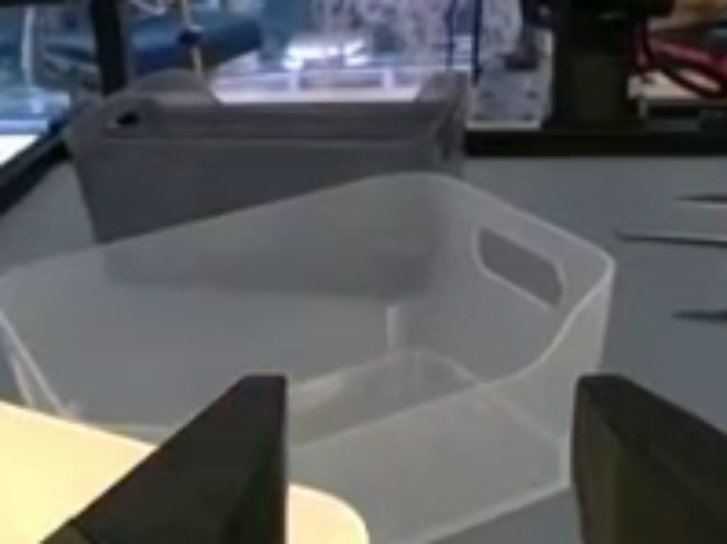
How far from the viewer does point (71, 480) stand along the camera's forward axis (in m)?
0.332

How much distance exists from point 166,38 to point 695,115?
2035 mm

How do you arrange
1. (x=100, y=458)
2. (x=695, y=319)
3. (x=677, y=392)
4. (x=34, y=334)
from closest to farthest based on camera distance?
(x=100, y=458) < (x=34, y=334) < (x=677, y=392) < (x=695, y=319)

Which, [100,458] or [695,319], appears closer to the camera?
[100,458]

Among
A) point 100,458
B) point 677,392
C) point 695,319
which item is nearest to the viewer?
point 100,458

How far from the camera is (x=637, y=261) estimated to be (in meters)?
0.605

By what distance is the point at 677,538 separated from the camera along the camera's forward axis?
83 mm

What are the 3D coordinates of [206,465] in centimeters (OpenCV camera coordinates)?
(-1.1, 1.4, 8.4)

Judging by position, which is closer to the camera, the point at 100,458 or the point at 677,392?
the point at 100,458

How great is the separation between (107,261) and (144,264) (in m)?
0.015

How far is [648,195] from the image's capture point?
2.260 feet

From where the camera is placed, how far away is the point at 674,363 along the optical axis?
1.667ft

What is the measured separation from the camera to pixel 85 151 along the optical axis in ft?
1.958

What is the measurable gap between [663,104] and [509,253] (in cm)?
35.5

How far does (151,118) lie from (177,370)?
20.4cm

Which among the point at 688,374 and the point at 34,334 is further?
the point at 688,374

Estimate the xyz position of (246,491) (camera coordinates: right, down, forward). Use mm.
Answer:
(-8, 15, 81)

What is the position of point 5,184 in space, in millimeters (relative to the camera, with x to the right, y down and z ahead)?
(-226, -55, 734)

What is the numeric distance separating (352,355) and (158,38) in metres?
2.225

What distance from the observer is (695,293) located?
1.854 feet

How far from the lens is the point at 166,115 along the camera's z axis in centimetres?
63.3

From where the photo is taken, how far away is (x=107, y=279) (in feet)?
1.480

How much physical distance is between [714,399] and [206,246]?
211 mm
